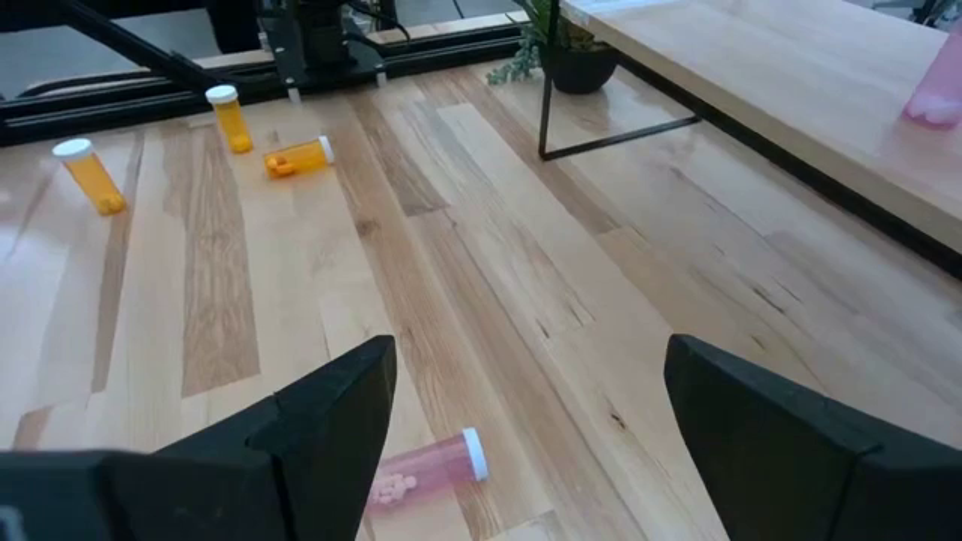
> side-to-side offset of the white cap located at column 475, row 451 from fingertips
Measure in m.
Around 0.017 metres left.
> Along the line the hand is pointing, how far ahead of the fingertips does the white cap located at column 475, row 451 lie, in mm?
Close to 103 millimetres.
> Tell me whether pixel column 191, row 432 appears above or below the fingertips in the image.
In the image, pixel column 191, row 432 is below the fingertips.
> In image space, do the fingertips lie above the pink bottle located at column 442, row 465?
Yes.
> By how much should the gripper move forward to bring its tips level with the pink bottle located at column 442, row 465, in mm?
106 millimetres more.
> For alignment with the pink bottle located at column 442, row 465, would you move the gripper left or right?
I'm going with left.
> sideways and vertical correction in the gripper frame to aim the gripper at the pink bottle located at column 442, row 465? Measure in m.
Move 0.034 metres left and 0.127 metres down.
